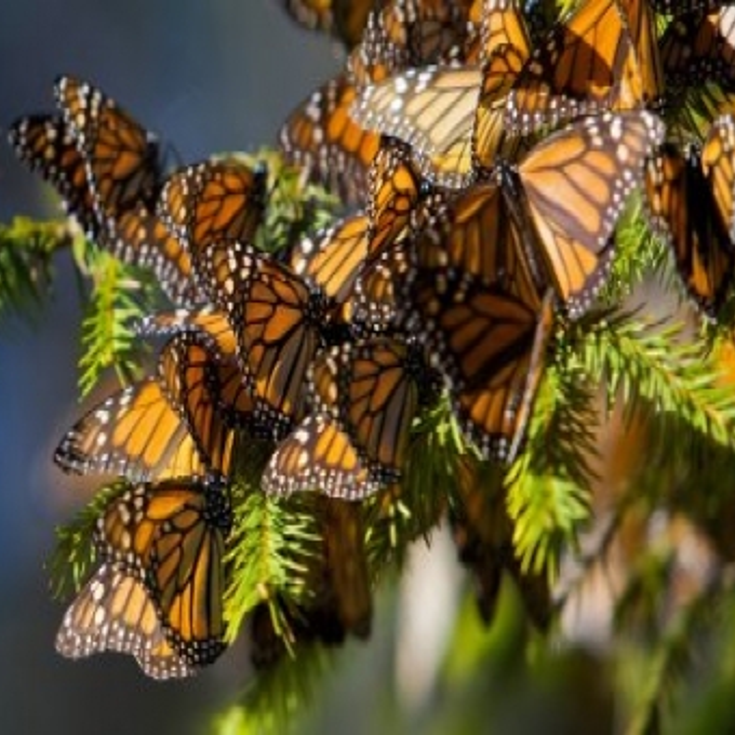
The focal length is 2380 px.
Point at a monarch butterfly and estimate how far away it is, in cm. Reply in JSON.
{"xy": [483, 316], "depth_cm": 65.0}
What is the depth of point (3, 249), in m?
0.85
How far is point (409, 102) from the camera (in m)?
0.74
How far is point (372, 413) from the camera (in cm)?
67.3
